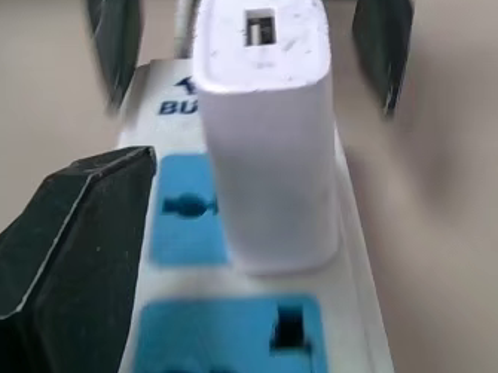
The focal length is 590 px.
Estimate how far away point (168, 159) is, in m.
0.144
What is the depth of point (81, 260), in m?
0.068
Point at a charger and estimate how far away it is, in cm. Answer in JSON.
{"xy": [262, 109], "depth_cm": 10.0}
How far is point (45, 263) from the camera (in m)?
0.062
